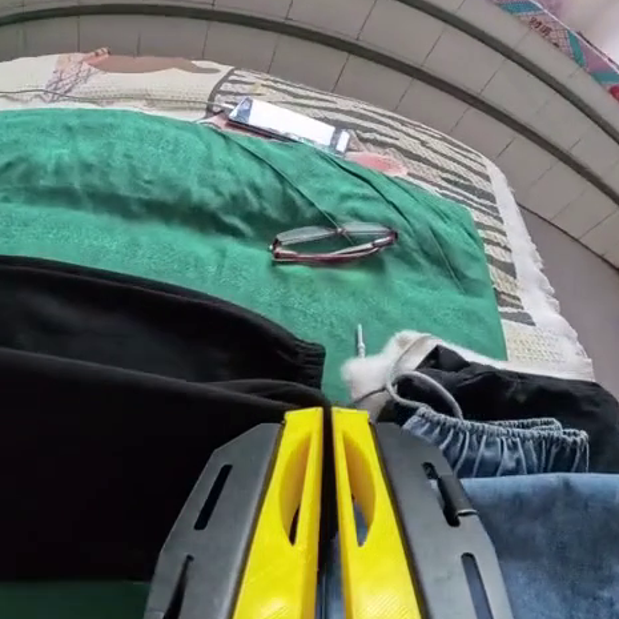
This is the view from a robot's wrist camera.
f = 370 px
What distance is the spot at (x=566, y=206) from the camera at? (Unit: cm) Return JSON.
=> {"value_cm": 147.4}
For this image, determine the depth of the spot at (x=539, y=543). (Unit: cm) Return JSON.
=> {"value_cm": 21.6}
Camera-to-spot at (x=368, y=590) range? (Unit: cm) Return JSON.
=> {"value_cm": 5.4}
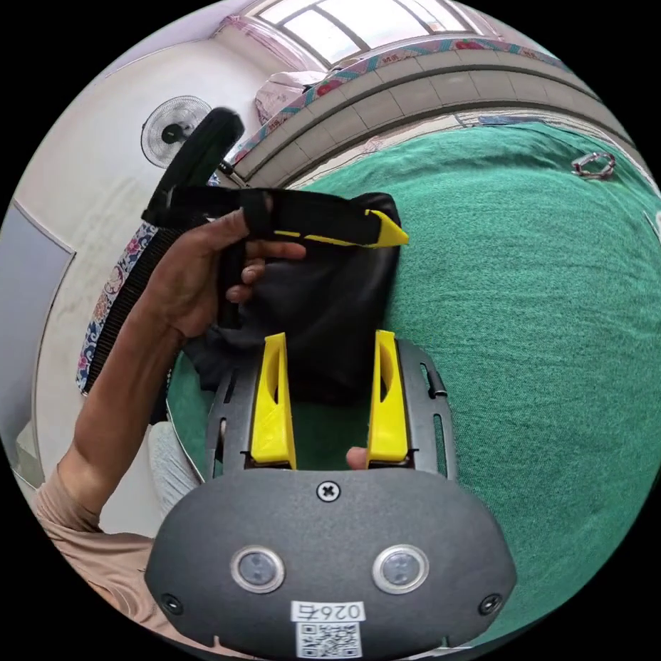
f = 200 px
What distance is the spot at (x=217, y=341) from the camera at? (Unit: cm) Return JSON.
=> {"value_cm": 33.1}
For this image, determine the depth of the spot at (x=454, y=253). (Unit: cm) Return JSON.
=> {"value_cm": 15.7}
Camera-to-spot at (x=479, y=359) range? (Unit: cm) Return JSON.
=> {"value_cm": 11.5}
